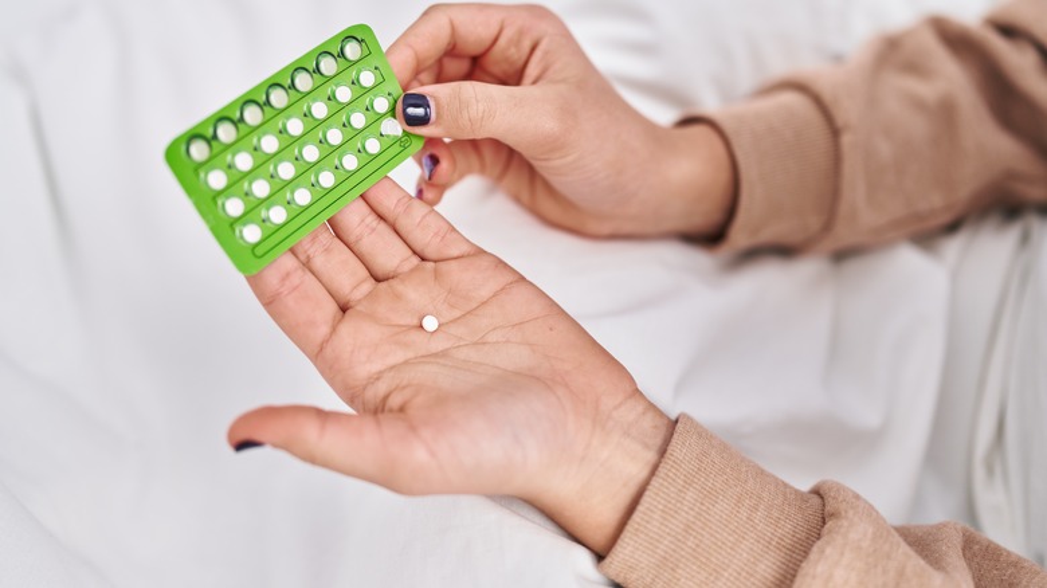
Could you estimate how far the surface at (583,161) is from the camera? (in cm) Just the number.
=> 55.4
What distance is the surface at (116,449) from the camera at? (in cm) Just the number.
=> 52.0
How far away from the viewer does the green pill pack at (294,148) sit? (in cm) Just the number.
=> 47.5
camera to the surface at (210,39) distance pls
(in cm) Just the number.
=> 58.8
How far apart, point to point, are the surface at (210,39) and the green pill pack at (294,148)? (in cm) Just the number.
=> 14.2
